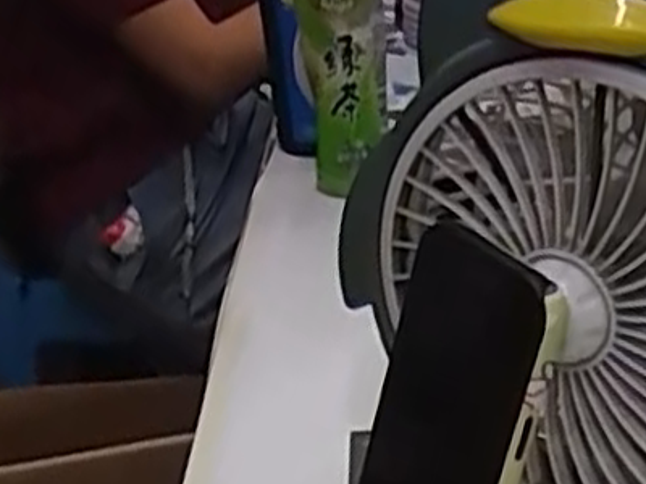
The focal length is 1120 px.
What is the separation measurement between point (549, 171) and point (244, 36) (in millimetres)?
912

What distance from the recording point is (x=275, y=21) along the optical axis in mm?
900

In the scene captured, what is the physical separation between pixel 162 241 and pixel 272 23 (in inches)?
15.77

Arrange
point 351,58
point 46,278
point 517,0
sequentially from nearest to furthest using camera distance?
point 517,0, point 351,58, point 46,278

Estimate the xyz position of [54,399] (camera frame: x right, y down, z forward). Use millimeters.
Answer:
(-326, 191, 1361)

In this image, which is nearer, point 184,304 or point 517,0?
point 517,0

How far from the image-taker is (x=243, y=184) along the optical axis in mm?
1331

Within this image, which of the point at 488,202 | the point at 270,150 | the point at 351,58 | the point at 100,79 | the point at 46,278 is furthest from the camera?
the point at 46,278

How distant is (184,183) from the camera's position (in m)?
1.269

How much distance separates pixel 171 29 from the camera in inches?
49.92

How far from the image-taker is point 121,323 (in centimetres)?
134.6

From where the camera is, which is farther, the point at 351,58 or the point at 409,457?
the point at 351,58

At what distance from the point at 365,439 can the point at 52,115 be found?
2.784ft

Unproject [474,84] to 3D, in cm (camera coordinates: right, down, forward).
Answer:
(5.7, -5.9, 41.9)

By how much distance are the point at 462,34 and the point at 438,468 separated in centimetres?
22.3

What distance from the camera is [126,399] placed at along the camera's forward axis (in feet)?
4.286

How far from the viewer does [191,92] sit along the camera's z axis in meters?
1.297

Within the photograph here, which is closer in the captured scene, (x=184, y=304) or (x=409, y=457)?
(x=409, y=457)

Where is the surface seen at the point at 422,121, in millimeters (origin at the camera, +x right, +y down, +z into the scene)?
(39, -47, 439)

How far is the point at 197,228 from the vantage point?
1.267 metres

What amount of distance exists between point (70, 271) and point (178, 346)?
0.505 feet

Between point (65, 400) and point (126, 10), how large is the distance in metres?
0.473

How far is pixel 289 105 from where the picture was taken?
932 mm
